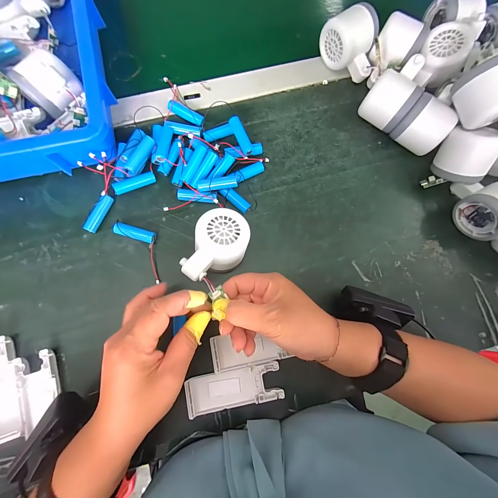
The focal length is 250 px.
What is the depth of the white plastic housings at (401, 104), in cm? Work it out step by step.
Endpoints: (378, 76), (453, 128)
Actual span ≈ 12.0 cm
Span in pixels = √((453 − 378)² + (128 − 76)²) = 91 px
Depth = focal length × actual span / span in pixels = 250 × 12.0 / 91 = 33.0 cm
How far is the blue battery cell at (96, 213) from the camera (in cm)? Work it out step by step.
Endpoints: (108, 195), (88, 231)
Actual span ≈ 5.2 cm
Span in pixels = √((108 − 88)² + (231 − 195)²) = 41 px
Depth = focal length × actual span / span in pixels = 250 × 5.2 / 41 = 31.7 cm
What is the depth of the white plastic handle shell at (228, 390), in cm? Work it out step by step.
Endpoints: (184, 390), (279, 368)
Actual span ≈ 11.0 cm
Span in pixels = √((279 − 184)² + (390 − 368)²) = 98 px
Depth = focal length × actual span / span in pixels = 250 × 11.0 / 98 = 28.1 cm
